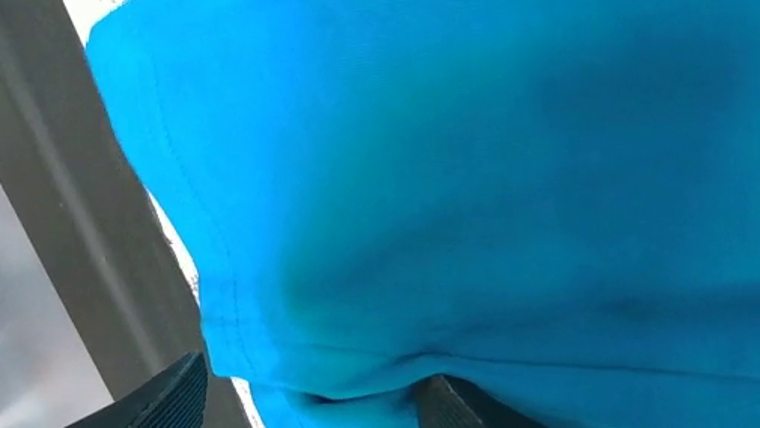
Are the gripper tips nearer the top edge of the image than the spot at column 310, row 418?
Yes.
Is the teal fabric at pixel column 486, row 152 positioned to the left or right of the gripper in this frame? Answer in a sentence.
Relative to the end effector, the teal fabric at pixel column 486, row 152 falls on the right.
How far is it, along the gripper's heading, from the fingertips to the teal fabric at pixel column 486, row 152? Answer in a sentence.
Along the tool axis, the teal fabric at pixel column 486, row 152 sits beyond the tool tip by 1.2 cm.
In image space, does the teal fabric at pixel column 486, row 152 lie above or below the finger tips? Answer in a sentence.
The teal fabric at pixel column 486, row 152 appears above the finger tips in the picture.
